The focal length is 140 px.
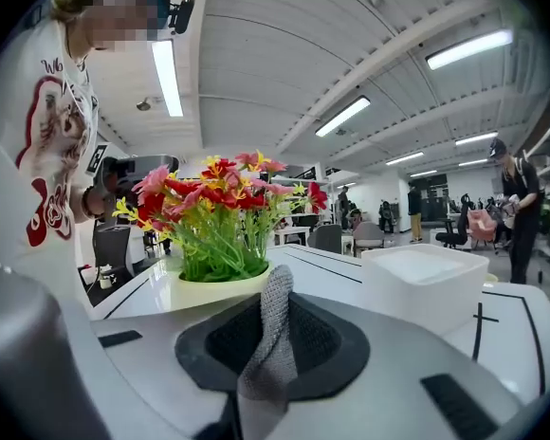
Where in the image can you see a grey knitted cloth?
(272, 324)

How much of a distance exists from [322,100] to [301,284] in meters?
2.84

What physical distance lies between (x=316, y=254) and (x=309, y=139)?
12.184 feet

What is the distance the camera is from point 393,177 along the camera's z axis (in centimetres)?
442.3

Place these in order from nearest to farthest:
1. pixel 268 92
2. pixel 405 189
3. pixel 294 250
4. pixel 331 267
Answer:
pixel 331 267
pixel 294 250
pixel 268 92
pixel 405 189

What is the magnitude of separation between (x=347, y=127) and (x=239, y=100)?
244.4 centimetres

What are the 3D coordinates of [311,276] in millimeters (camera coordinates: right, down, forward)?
(81, 125, 299)

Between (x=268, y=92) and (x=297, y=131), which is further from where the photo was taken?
(x=297, y=131)

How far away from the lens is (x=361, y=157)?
14.193 feet

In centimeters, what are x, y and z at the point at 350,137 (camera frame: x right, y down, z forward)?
(199.3, -219.0, 323.7)

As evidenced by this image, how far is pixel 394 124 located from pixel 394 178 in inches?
107.59

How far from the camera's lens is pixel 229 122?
2532 millimetres

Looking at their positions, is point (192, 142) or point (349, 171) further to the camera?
point (349, 171)

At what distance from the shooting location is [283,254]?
0.52m

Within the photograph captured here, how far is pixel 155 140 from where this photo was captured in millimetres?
2513

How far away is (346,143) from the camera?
354.3 centimetres

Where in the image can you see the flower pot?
(220, 292)

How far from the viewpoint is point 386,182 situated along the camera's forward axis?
458.5 cm

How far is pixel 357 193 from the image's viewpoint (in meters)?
4.97
